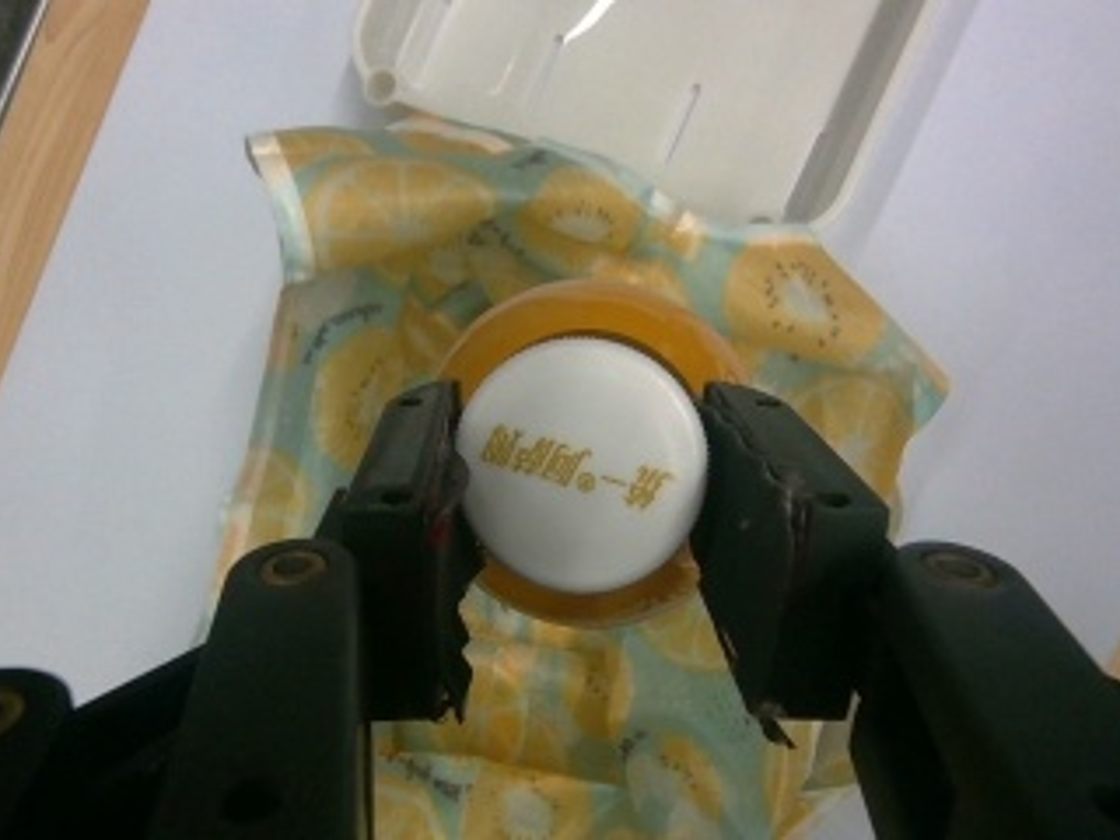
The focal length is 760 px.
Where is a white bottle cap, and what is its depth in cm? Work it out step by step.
Pixel: (579, 446)
Edge pixels: (581, 341), (581, 593)
Size in the image = 593 - 341 = 252 px
True size ≈ 3.2 cm
Distance = focal length × true size / size in the image = 760 × 3.2 / 252 = 9.7 cm
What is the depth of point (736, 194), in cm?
31.4
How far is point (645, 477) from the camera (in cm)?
9.3
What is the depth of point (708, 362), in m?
0.12
